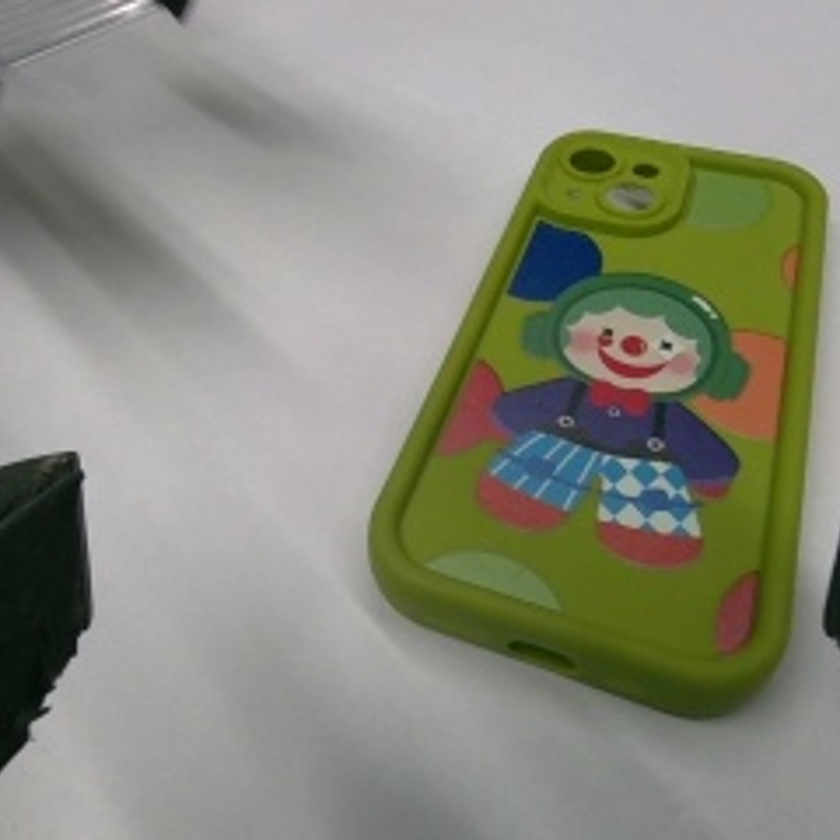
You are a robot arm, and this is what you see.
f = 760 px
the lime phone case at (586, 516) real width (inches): 2.9
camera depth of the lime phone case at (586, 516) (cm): 14.3
